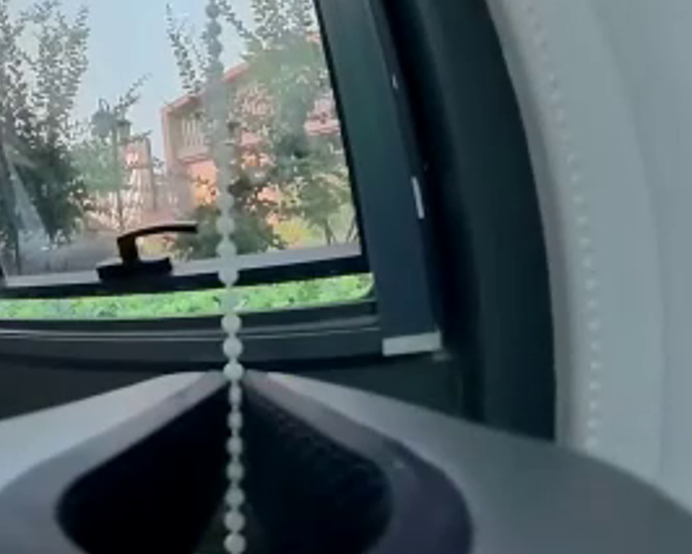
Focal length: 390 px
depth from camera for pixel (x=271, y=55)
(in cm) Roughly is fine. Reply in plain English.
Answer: Pixel (x=271, y=55) sits 39 cm from the camera.
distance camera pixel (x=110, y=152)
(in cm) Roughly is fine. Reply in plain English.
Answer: The camera is separated from pixel (x=110, y=152) by 44 cm.
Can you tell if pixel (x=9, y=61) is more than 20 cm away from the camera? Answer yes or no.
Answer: yes
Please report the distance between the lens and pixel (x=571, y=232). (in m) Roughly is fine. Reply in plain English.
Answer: The depth of pixel (x=571, y=232) is 0.16 m.
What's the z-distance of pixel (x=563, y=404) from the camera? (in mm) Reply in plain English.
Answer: In this image, the depth of pixel (x=563, y=404) is roughly 187 mm.
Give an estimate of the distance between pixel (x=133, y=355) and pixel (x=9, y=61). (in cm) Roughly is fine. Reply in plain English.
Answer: Taking depth into account, pixel (x=133, y=355) and pixel (x=9, y=61) are 52 cm apart.
